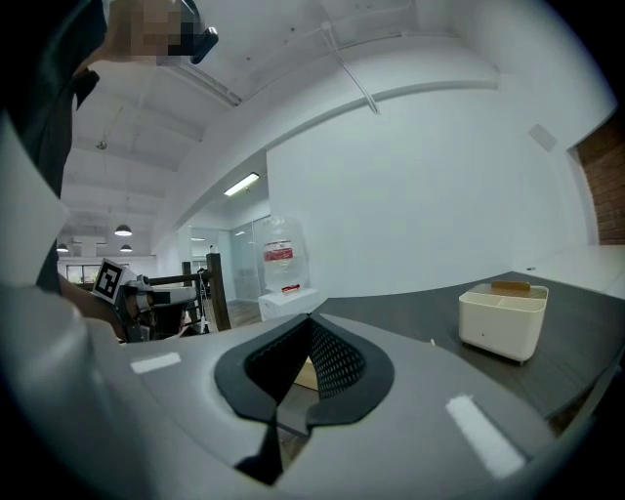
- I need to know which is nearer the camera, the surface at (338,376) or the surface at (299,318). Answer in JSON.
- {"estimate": "surface at (338,376)"}
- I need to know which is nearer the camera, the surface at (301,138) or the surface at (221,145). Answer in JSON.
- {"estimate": "surface at (301,138)"}
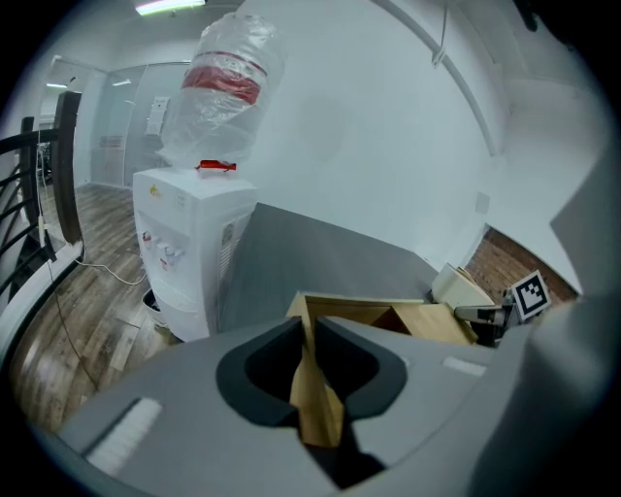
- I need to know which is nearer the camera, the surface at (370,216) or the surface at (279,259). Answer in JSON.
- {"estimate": "surface at (279,259)"}
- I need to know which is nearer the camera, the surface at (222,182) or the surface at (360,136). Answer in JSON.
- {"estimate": "surface at (222,182)"}
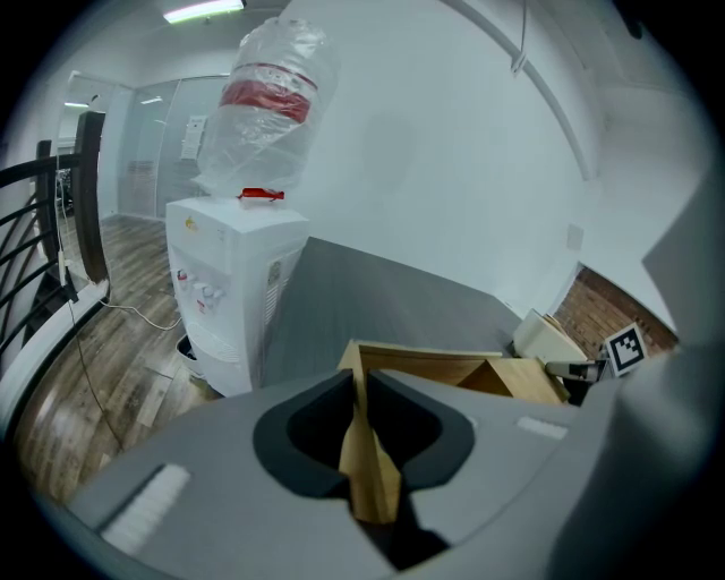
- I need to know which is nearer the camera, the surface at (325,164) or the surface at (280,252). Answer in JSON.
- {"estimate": "surface at (280,252)"}
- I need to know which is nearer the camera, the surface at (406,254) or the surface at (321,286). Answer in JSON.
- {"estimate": "surface at (321,286)"}
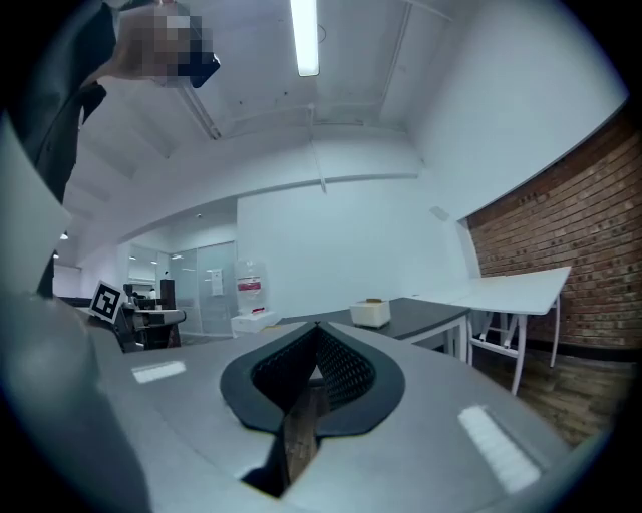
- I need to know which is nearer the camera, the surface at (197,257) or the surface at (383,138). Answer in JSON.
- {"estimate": "surface at (383,138)"}
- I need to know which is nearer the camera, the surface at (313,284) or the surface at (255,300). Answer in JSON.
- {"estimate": "surface at (255,300)"}
